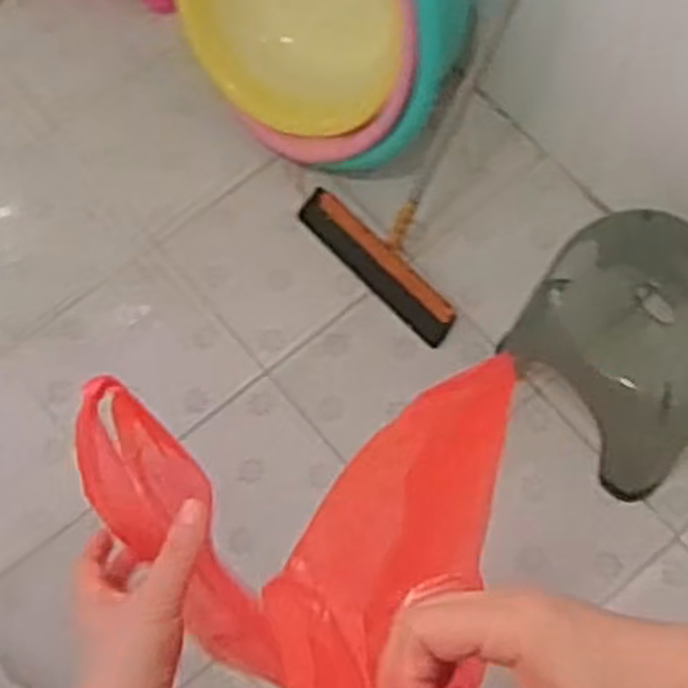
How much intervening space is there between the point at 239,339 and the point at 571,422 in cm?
55.6

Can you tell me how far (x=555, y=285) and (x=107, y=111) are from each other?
0.902 meters

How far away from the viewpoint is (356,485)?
0.496 meters

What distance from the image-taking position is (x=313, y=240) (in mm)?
1698

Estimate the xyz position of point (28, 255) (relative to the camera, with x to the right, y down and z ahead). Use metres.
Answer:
(-0.526, -0.147, 1.718)

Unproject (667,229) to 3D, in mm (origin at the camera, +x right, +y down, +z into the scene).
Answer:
(455, -161, 1398)

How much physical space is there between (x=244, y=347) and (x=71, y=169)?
0.444 m

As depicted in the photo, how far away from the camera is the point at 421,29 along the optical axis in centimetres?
142.2

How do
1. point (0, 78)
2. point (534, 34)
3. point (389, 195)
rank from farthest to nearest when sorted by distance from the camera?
point (0, 78) → point (389, 195) → point (534, 34)

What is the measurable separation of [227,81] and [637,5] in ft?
2.344

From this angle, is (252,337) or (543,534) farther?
(252,337)

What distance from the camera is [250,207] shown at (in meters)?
1.746

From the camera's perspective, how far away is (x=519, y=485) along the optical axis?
4.979ft

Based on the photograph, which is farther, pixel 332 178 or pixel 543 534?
pixel 332 178

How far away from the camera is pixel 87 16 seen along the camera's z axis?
6.069 ft

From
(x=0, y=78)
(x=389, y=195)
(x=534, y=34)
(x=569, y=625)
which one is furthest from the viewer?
(x=0, y=78)

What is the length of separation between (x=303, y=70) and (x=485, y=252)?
1.418ft

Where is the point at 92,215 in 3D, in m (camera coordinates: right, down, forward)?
(-0.427, -0.219, 1.749)

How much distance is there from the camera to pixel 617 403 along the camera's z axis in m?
1.345

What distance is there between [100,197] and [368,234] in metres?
0.471

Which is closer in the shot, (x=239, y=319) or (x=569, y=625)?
(x=569, y=625)

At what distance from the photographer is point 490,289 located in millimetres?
1619

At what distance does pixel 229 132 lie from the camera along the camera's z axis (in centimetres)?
177.3
